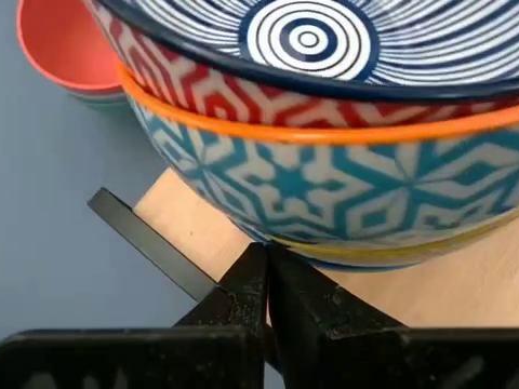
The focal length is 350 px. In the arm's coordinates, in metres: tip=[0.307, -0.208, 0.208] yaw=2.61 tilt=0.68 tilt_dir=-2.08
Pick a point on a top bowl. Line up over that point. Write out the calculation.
Top bowl: pixel (418, 54)
Going straight down, the gripper lands at: (265, 259)
Offset right in the picture ≈ 0.061 m
Offset up in the picture ≈ 0.079 m
Picture right, in the arm's axes = (cos(yaw), sin(yaw)) = (cos(2.61), sin(2.61)) = (-0.862, 0.507)
Picture up, in the arm's axes = (-sin(yaw), cos(yaw)) = (-0.507, -0.862)
Move = offset right × picture right + offset up × picture up = 0.061 × (-0.862, 0.507) + 0.079 × (-0.507, -0.862) = (-0.093, -0.037) m
Target = tip + move = (0.307, -0.208) + (-0.093, -0.037) = (0.214, -0.245) m
Distance to move = √((-0.093)² + (-0.037)²) = 0.100 m
Lined up to begin with (within 0.02 m)? 0.100 ≥ 0.02, so no
